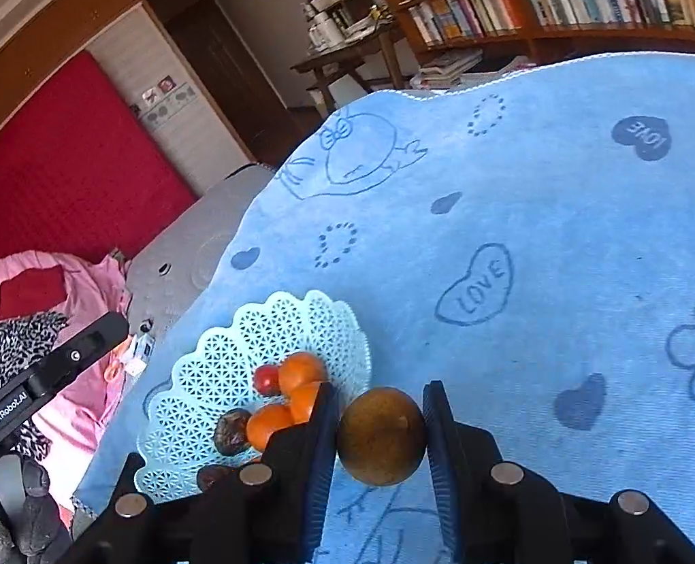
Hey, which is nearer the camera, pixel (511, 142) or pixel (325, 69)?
Pixel (511, 142)
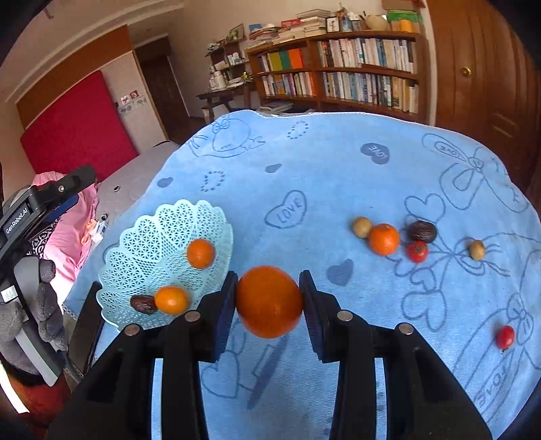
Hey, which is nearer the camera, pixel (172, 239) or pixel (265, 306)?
Pixel (265, 306)
